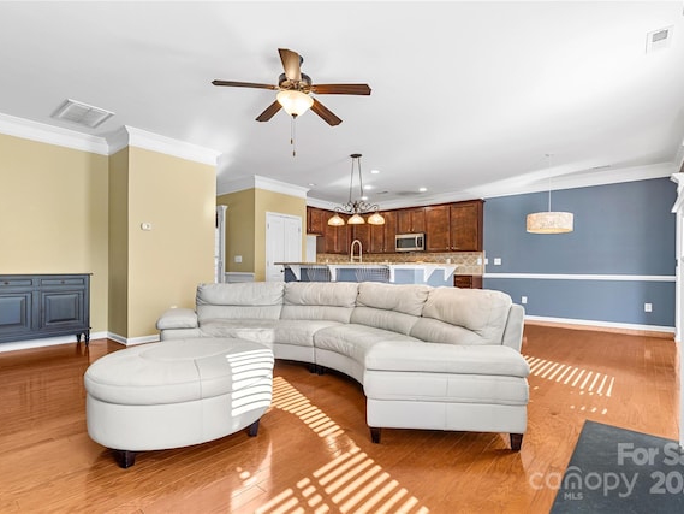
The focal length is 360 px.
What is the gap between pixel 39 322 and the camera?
166 inches

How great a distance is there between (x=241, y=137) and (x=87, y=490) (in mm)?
3915

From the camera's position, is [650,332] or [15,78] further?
[650,332]

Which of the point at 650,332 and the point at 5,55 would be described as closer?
the point at 5,55

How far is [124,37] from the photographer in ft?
8.77

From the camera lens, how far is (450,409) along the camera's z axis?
6.59 feet

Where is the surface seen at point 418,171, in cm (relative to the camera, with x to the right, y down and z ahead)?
(132, -145, 606)

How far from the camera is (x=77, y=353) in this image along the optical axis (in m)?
4.24

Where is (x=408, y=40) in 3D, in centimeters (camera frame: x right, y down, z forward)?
(48, -157, 258)

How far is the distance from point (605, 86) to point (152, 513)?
4331mm

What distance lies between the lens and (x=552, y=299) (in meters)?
6.45

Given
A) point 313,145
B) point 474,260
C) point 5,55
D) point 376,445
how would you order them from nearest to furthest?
1. point 376,445
2. point 5,55
3. point 313,145
4. point 474,260

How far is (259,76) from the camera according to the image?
10.2 ft

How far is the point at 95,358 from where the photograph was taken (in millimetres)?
4011

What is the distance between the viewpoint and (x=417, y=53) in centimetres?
273

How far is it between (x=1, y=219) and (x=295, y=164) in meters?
3.62

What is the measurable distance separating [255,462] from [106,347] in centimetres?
353

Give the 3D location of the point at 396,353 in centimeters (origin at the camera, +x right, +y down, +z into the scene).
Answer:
(32, 55, 205)

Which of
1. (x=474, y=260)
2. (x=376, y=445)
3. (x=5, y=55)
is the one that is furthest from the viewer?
(x=474, y=260)

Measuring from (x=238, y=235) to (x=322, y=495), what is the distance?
19.1 feet

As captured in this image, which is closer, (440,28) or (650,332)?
(440,28)

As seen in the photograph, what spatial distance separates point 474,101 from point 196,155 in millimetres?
3741

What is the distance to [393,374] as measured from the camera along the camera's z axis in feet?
6.72
